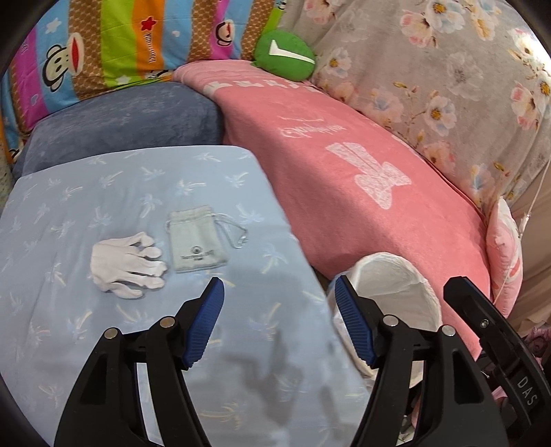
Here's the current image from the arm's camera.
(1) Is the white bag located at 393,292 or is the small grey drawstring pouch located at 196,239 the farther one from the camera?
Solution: white bag
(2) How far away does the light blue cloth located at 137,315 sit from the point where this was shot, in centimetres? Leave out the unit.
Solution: 19.3
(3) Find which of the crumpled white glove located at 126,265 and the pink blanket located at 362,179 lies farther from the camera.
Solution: pink blanket
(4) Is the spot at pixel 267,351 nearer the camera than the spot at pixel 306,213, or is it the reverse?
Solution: spot at pixel 267,351
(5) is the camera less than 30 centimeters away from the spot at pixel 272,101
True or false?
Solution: false
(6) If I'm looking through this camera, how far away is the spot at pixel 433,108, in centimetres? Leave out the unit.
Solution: 62.6
